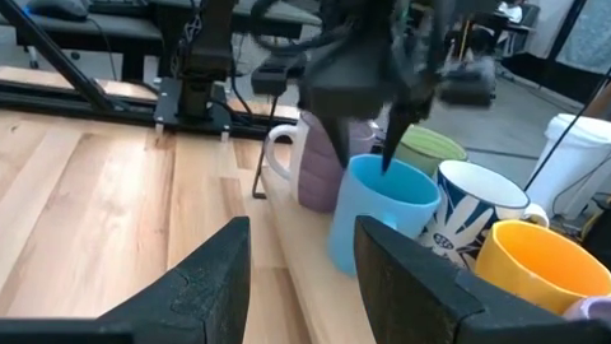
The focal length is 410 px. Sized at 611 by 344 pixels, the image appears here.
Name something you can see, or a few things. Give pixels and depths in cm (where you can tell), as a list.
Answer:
- orange mug (532,265)
- green mug (430,150): 45.8 cm
- white patterned mug (481,228): 38.5 cm

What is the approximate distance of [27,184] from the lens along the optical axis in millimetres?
458

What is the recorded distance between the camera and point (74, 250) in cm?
39.4

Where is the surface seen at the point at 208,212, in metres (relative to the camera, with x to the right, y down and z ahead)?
(-0.121, 0.049, 0.505)

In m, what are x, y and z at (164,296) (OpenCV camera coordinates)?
(-0.022, 0.019, 0.064)

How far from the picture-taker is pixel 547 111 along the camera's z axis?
16.490ft

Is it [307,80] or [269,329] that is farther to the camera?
[269,329]

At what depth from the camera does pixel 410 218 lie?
14.26 inches

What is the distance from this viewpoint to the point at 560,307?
0.312 metres

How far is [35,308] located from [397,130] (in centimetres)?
33.3

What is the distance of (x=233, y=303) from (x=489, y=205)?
346 mm

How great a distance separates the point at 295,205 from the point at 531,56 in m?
5.215

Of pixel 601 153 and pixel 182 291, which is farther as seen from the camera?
pixel 601 153

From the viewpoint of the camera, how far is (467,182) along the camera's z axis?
402 millimetres

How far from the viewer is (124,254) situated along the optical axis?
1.338ft

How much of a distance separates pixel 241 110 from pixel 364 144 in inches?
14.94

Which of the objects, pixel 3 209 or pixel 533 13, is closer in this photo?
pixel 3 209

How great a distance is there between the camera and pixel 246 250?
0.297 ft
